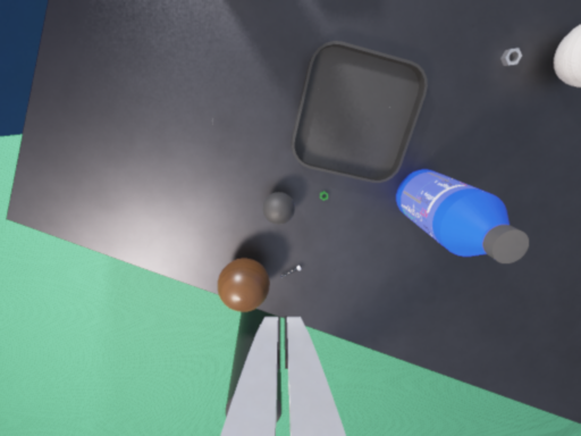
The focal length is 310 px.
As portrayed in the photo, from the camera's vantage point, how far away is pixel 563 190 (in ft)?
1.360

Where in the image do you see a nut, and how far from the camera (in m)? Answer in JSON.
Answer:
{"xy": [515, 57], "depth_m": 0.353}

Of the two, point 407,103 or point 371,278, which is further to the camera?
point 371,278

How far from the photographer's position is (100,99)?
349 mm

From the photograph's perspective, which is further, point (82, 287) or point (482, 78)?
point (82, 287)

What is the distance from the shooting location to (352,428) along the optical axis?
5.512ft

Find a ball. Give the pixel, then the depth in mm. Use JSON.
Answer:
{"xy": [278, 208], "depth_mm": 362}

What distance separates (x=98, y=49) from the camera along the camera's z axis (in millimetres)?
333

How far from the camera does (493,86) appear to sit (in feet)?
1.203

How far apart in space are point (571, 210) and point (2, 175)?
162.0 cm

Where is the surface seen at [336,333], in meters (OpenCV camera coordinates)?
(0.070, 0.174, 0.473)

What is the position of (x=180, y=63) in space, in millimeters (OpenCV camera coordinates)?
(-120, -169, 342)

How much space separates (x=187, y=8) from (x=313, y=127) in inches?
7.08

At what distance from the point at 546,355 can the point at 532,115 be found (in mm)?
393

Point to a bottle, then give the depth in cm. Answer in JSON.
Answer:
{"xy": [461, 217], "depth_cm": 28.3}

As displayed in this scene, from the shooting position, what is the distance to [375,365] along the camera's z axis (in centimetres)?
154.1

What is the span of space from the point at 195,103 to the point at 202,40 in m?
0.066

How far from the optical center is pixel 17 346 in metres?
1.399

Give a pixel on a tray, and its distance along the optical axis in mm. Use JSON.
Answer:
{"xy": [358, 111], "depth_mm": 365}

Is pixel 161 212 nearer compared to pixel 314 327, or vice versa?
pixel 161 212

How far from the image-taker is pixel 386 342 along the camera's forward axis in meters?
0.484
